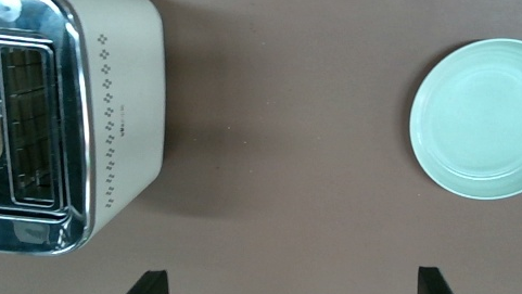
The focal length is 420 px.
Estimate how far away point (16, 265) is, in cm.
59.6
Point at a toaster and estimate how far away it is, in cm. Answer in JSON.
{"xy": [69, 50], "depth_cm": 33.2}
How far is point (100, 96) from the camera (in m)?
0.363
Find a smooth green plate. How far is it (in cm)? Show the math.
Pixel: (496, 109)
Edges: (494, 39), (494, 199)
Apparent size = 199 − 39 = 160 px
Physical size ≈ 19.8 cm
Depth = focal length × physical size ÷ apparent size = 420 × 19.8 ÷ 160 = 52.0 cm
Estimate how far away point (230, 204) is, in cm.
56.1
